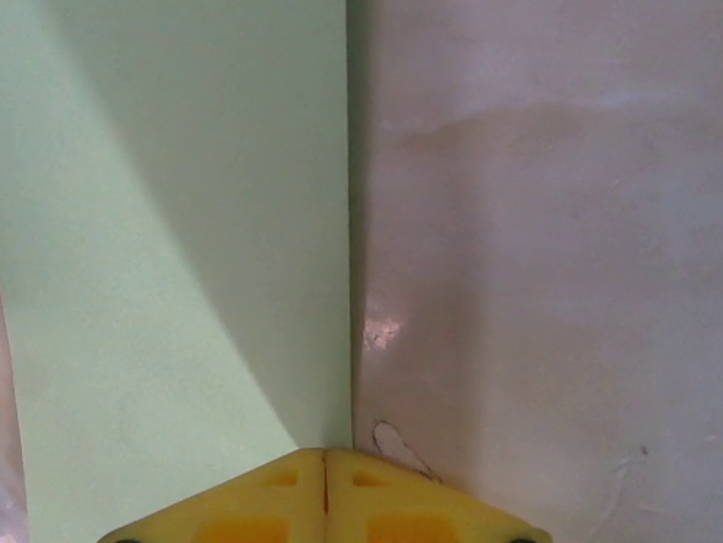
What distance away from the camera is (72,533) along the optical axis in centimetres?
15.3

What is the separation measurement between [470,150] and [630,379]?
3.1 centimetres

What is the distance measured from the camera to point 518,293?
0.07m

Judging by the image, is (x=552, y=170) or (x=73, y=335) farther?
(x=73, y=335)

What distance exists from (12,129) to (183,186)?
0.05m

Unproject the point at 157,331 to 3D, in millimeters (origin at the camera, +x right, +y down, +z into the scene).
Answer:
(-39, 11, 108)

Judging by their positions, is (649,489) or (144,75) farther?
(144,75)

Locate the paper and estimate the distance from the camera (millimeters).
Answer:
(173, 169), 94 millimeters

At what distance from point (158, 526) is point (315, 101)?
0.186 ft

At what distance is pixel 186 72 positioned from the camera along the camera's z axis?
87mm

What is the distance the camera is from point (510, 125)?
65 millimetres

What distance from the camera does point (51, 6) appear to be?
100 millimetres

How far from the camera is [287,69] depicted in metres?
0.08

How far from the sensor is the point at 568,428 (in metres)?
0.07

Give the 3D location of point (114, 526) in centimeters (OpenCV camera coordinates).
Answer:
(-6.1, 6.3, 13.8)

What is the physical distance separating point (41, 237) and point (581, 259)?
11.0cm

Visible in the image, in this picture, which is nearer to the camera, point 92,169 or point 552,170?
point 552,170

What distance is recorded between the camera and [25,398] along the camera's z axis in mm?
146
